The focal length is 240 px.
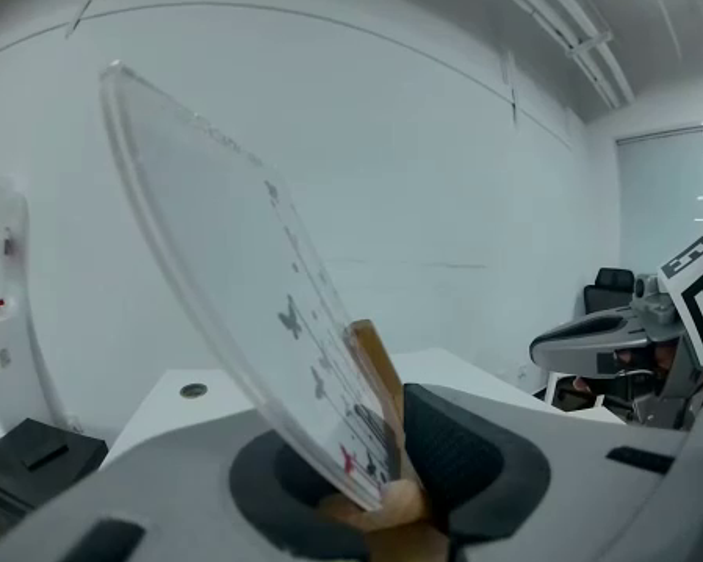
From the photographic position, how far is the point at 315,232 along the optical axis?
2.828 ft

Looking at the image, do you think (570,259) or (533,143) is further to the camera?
(570,259)

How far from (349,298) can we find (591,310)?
206.4 centimetres

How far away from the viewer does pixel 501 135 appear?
110.2 cm

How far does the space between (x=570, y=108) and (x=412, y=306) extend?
2577 millimetres

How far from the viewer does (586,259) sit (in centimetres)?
158.8

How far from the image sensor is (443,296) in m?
1.072

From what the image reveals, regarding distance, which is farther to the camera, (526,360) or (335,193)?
(526,360)

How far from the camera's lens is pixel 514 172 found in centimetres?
115.8

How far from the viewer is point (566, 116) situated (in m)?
1.350

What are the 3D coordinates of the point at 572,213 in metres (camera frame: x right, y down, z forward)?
(1.826, -0.559, 1.433)

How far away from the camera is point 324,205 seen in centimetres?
86.0

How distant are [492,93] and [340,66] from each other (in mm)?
981

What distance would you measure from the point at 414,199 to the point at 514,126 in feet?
3.318

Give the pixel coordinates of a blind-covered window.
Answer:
(702, 191)

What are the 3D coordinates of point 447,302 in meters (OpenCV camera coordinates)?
(0.459, 0.109, 1.081)

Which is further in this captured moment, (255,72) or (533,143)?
(533,143)

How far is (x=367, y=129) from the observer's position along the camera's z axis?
0.871m
